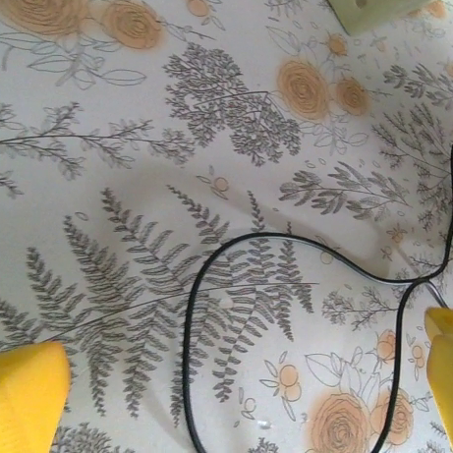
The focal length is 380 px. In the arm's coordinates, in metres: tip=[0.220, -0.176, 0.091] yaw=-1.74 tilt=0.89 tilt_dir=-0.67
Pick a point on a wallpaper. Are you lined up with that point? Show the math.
Wallpaper: at (117, 128)
Spot straight below the gripper: (151, 349)
Offset right in the image ≈ -0.022 m
Offset up in the image ≈ 0.096 m
Image right, in the arm's axes = (cos(yaw), sin(yaw)) = (cos(-1.74), sin(-1.74)) = (-0.168, -0.986)
Image up, in the arm's axes = (-sin(yaw), cos(yaw)) = (0.986, -0.168)
Move = offset right × image right + offset up × image up = -0.022 × (-0.168, -0.986) + 0.096 × (0.986, -0.168) = (0.098, 0.006) m
Goal = tip + move = (0.220, -0.176) + (0.098, 0.006) = (0.318, -0.170) m
Distance to move = √(0.098² + 0.006²) = 0.098 m
Lined up (within 0.02 m)? 0.098 ≥ 0.02, so no
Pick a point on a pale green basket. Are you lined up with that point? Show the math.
Pale green basket: at (365, 5)
Spot straight below the gripper: (151, 349)
Offset right in the image ≈ 0.121 m
Offset up in the image ≈ 0.211 m
Image right, in the arm's axes = (cos(yaw), sin(yaw)) = (cos(-1.74), sin(-1.74)) = (-0.168, -0.986)
Image up, in the arm's axes = (-sin(yaw), cos(yaw)) = (0.986, -0.168)
Move = offset right × image right + offset up × image up = 0.121 × (-0.168, -0.986) + 0.211 × (0.986, -0.168) = (0.188, -0.155) m
Goal = tip + move = (0.220, -0.176) + (0.188, -0.155) = (0.408, -0.331) m
Distance to move = √(0.188² + (-0.155)²) = 0.244 m
Lined up (within 0.02 m)? 0.244 ≥ 0.02, so no
